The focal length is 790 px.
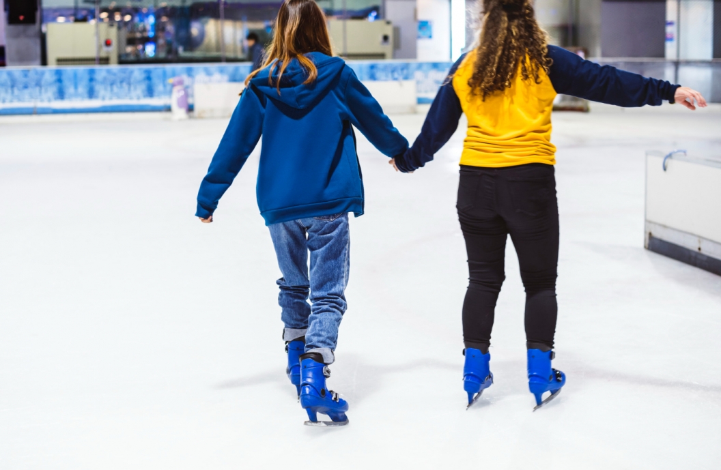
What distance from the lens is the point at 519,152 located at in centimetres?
232

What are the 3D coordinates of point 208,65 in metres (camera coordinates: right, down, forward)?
(-3.11, -3.48, 16.17)

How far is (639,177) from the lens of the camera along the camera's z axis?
7535 millimetres

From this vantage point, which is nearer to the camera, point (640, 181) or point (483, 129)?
point (483, 129)

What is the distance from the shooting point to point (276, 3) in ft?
68.5

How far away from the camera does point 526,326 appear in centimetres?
255

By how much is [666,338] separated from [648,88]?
132 centimetres

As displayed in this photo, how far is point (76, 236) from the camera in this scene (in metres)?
5.43

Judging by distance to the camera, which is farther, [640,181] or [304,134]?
[640,181]

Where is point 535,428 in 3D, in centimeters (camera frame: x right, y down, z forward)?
(53, 59, 241)

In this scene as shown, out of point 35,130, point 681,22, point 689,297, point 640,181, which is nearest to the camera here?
point 689,297

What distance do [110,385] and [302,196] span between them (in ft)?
3.56

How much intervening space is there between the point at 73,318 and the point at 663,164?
330cm

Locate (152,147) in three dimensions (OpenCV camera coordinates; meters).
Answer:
(-2.78, -1.17, 10.58)

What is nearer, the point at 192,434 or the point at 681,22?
the point at 192,434

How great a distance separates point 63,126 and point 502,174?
13.0 metres

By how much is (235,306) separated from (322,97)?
169 centimetres

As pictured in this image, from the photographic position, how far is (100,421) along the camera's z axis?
2.53 metres

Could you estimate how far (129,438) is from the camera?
7.88 ft

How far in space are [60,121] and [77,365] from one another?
512 inches

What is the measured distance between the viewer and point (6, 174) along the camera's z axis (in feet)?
27.3

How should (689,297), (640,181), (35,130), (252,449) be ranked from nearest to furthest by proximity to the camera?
(252,449), (689,297), (640,181), (35,130)

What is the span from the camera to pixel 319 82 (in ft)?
7.68
